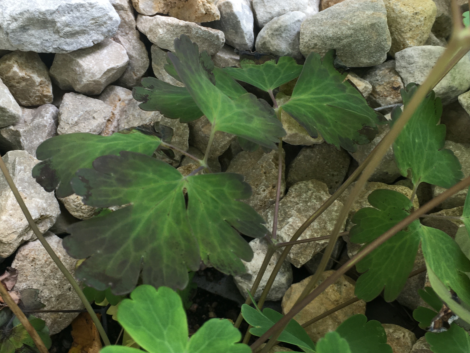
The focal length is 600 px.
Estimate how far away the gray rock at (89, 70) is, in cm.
36.0
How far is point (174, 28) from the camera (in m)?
0.362
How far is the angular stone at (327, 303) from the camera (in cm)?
33.2
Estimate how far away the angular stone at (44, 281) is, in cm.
33.4
